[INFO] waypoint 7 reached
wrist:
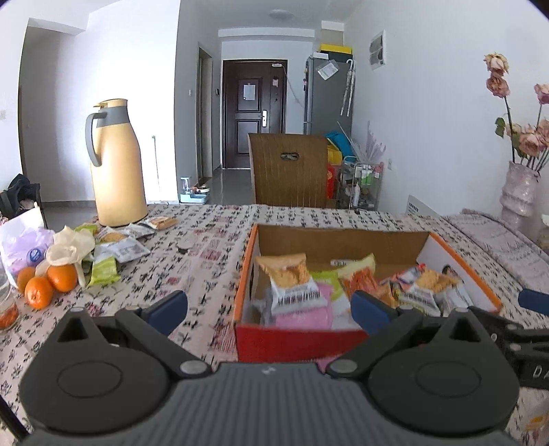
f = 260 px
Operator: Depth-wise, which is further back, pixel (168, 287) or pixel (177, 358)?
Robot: Pixel (168, 287)
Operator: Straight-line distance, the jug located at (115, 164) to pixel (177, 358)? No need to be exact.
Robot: 580 millimetres
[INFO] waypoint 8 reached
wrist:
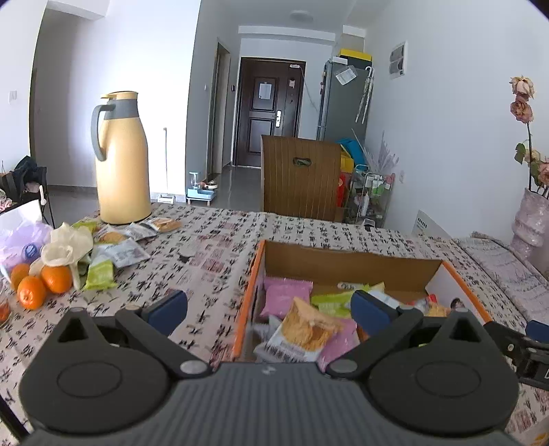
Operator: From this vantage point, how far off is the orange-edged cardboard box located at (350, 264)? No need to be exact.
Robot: 395 millimetres
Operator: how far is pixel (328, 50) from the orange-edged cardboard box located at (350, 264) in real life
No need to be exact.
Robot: 4714 millimetres
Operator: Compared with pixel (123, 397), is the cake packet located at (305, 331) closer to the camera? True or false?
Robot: False
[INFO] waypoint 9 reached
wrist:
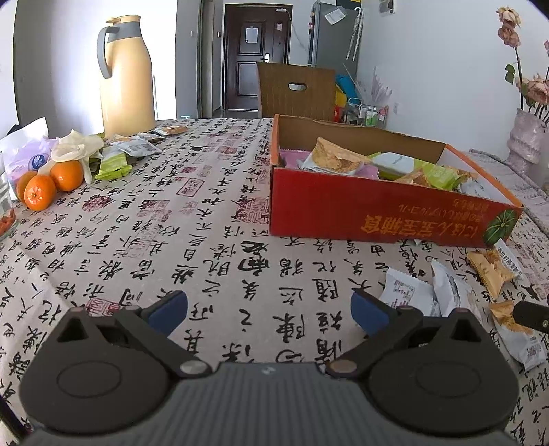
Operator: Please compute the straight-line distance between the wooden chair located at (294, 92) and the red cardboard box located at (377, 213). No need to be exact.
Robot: 1046 millimetres
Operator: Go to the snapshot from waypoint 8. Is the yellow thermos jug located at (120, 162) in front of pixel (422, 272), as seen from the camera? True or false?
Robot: False
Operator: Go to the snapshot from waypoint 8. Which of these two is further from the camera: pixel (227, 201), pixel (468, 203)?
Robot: Pixel (227, 201)
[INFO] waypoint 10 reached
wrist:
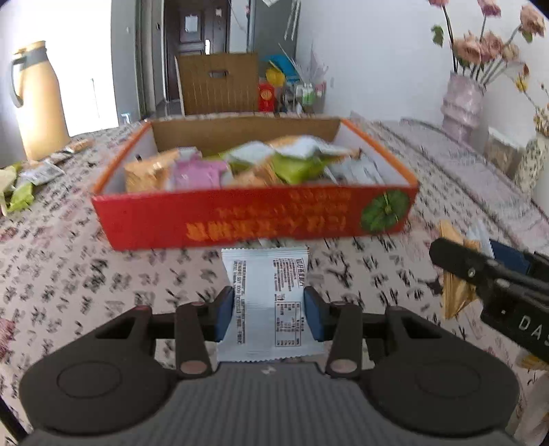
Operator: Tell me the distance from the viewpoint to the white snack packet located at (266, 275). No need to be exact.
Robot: 135 millimetres
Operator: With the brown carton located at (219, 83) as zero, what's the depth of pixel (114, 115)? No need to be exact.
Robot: 1142 millimetres
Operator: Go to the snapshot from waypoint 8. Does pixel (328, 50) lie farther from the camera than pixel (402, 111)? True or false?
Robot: True
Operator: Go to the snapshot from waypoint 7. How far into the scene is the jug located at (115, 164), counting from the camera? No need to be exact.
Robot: 501 millimetres
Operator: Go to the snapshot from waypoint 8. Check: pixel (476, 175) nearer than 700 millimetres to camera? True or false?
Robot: False
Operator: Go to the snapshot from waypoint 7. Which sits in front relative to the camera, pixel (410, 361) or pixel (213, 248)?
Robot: Pixel (410, 361)
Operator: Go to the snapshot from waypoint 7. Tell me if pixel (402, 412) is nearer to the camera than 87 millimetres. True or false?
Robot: True
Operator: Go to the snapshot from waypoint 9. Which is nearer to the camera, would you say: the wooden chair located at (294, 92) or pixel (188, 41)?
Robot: The wooden chair located at (294, 92)
